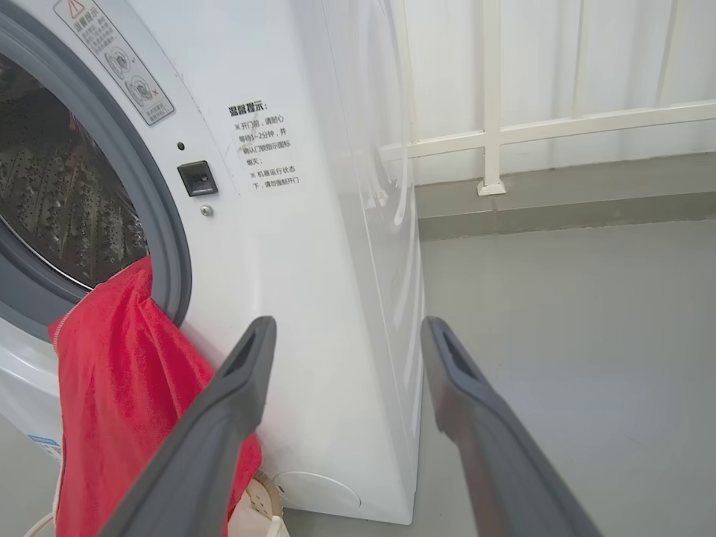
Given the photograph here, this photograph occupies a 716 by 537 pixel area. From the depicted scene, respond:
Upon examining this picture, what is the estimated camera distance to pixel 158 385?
0.991 ft

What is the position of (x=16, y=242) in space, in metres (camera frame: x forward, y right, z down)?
(0.382, -0.388, -0.029)

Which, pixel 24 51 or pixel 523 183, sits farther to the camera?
pixel 523 183

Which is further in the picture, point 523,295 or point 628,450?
point 523,295

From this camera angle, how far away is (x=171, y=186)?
0.759 feet

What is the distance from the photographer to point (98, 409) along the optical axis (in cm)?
31.7

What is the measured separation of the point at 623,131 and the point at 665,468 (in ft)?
2.66

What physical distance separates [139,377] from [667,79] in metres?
1.11

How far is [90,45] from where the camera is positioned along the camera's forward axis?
0.19 metres

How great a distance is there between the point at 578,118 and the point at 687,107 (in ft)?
0.72

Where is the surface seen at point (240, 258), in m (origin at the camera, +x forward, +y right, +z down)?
(0.251, -0.082, -0.006)

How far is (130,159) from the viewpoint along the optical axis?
224mm

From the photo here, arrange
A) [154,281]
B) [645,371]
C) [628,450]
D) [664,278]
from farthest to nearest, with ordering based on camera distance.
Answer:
[664,278] > [645,371] > [628,450] > [154,281]

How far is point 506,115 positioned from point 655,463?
0.75 meters

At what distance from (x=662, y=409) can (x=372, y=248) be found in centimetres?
51.0

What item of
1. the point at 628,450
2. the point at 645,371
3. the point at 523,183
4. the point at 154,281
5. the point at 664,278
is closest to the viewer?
the point at 154,281

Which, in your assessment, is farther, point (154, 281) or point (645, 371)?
point (645, 371)

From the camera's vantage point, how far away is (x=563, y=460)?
0.47 m

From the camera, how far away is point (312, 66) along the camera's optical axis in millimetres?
172

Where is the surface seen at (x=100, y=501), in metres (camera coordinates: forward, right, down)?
(0.321, -0.243, 0.220)

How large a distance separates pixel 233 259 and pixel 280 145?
10.1 centimetres

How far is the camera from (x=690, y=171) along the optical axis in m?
0.90

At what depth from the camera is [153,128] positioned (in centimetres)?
21.2
